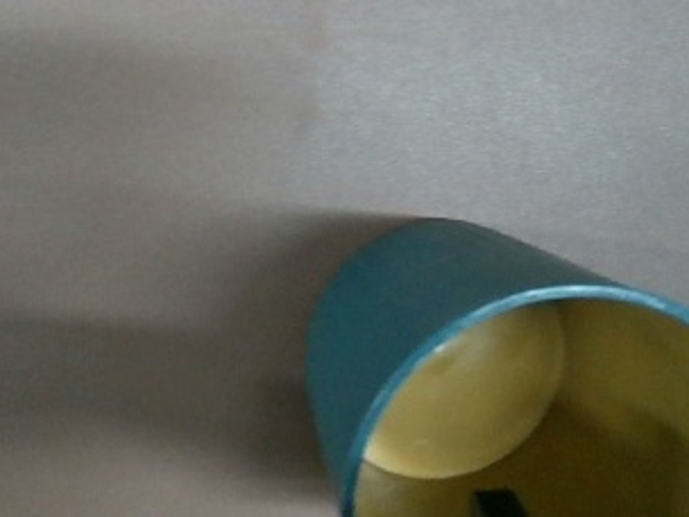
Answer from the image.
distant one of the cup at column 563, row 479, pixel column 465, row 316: the cup at column 563, row 479
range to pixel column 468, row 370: 10 inches
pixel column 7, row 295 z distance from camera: 9 inches
